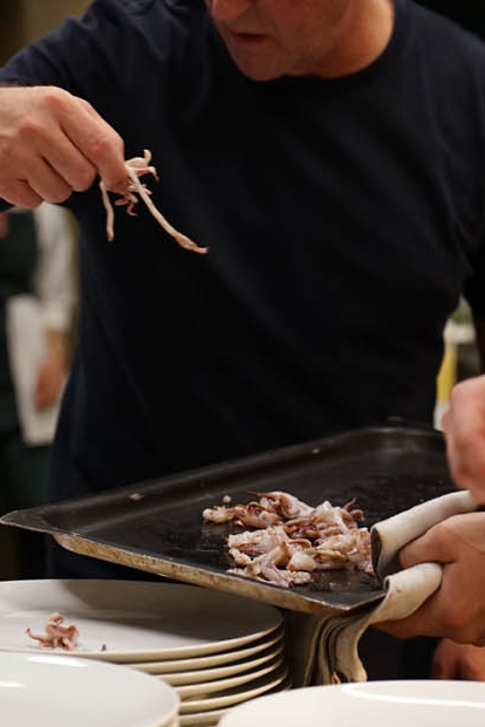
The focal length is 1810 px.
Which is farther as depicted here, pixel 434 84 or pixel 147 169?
pixel 434 84

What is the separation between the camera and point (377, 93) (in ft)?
7.86

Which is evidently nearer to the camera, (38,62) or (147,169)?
(147,169)

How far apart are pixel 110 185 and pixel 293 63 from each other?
0.54m

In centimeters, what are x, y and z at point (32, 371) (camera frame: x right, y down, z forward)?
(-63, 2, 547)

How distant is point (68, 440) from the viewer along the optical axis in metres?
2.51

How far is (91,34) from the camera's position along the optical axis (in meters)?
2.43

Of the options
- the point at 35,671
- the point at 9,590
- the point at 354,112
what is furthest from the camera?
the point at 354,112

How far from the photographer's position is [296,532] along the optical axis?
1.74 metres

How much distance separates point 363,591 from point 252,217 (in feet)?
2.95

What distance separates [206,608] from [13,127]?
0.55 m

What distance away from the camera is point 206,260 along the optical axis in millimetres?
2330

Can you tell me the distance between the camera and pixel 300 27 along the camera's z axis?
7.44 feet

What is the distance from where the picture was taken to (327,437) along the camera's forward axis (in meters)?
2.11

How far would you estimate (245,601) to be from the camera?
1.70 m

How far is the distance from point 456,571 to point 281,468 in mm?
429

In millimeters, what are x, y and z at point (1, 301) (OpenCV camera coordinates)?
(-731, -189, 5511)

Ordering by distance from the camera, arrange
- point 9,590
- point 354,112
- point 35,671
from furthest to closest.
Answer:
point 354,112
point 9,590
point 35,671

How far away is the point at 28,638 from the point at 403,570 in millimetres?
335

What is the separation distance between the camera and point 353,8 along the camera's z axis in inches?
92.6

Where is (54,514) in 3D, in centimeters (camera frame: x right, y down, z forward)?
(-18, 14, 174)

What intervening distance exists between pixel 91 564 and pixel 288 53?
27.7 inches

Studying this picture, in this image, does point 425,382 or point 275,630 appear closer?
point 275,630
